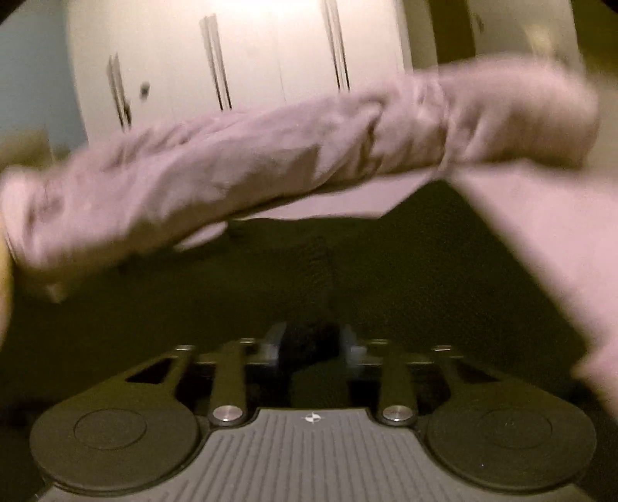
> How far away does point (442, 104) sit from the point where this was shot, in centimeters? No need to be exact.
Around 38 cm.
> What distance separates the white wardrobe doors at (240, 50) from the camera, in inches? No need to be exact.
Estimated at 58 in.
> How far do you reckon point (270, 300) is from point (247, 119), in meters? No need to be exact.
Around 0.31 m.
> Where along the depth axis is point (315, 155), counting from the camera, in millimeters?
Its depth is about 363 mm.
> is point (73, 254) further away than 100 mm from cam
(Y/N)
Y.
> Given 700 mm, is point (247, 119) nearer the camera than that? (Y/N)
Y.
